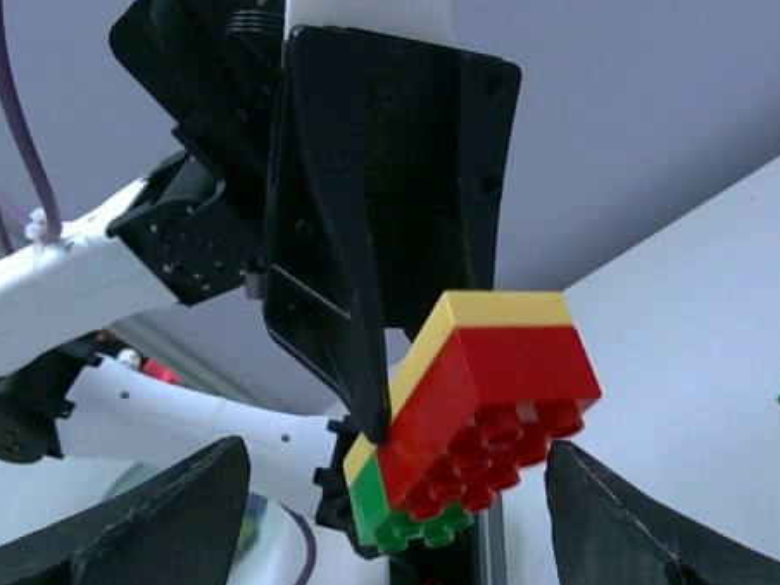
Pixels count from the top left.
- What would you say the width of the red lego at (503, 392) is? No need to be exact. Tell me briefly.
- About 35mm across.
